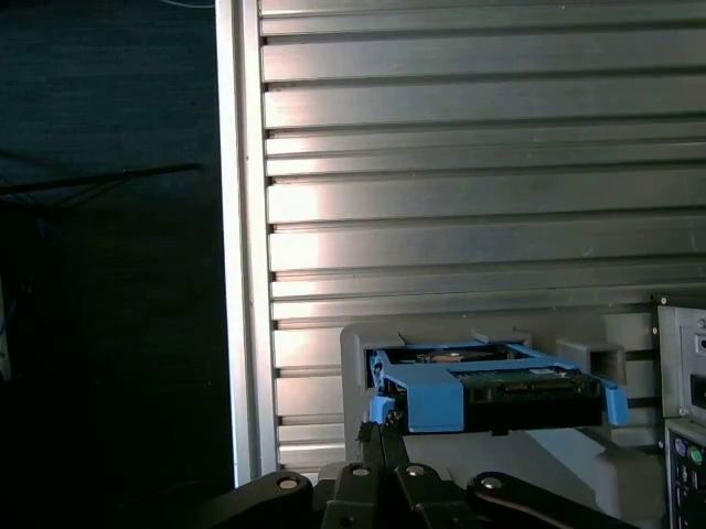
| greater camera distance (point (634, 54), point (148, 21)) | Point (148, 21) |
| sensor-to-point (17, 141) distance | 116.7 cm |
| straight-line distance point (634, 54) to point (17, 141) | 140.9 cm |
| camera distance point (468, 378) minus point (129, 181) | -93.6 cm |
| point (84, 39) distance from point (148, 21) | 18.2 cm |
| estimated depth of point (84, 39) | 117.4 cm |
